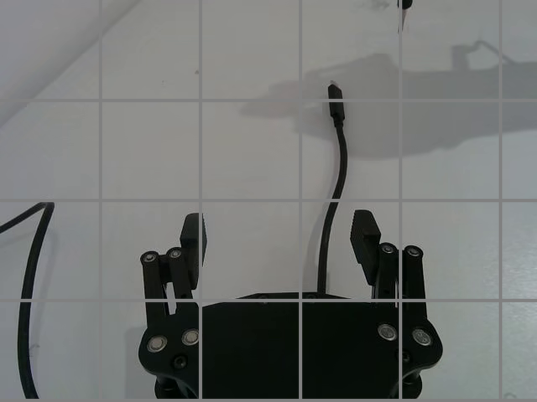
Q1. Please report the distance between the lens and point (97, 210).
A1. 315 mm

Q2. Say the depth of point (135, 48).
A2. 458 mm

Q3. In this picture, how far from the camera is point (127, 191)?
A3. 320 mm

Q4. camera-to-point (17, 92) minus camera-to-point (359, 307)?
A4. 288 mm

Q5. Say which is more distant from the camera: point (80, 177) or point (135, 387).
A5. Point (80, 177)

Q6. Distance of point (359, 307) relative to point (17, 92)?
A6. 477 mm

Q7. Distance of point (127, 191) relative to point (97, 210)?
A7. 33 mm

